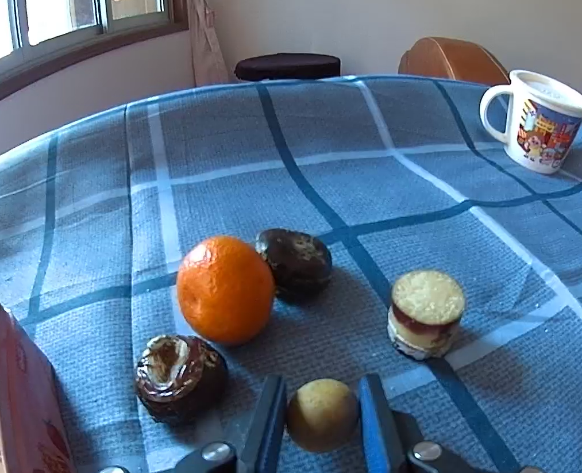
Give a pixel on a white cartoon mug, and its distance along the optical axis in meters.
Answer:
(535,121), 0.284 meters

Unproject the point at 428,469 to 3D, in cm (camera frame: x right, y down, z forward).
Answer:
(3.0, 5.1, 6.1)

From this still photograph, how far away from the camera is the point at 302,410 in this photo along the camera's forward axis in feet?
0.33

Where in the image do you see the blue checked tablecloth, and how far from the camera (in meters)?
(532, 260), 0.187 meters

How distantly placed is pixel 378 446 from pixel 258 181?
0.744ft

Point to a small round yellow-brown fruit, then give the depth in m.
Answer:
(322, 417), 0.098 m

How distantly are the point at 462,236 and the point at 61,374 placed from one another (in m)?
0.26

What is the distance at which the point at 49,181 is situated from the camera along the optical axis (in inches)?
10.08

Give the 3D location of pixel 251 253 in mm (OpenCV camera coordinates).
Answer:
(-17, 7, 149)

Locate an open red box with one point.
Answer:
(25,392)

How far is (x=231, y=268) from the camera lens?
0.14 meters

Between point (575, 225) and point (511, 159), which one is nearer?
point (575, 225)

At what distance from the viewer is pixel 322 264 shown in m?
0.17

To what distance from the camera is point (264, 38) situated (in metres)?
2.14

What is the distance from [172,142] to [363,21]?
2.21 m

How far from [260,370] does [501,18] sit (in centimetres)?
254.5

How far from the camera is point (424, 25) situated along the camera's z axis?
6.134ft

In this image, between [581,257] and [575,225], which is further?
[575,225]

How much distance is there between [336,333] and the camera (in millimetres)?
158

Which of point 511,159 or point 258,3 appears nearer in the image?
point 511,159

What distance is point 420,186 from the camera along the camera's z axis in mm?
268
